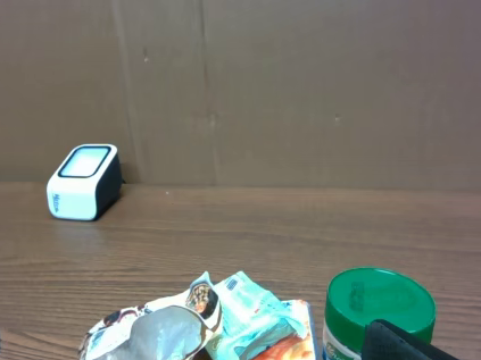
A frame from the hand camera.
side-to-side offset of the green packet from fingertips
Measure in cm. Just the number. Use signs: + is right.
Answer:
+5.4
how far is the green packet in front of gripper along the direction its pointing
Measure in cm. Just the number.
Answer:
14.2
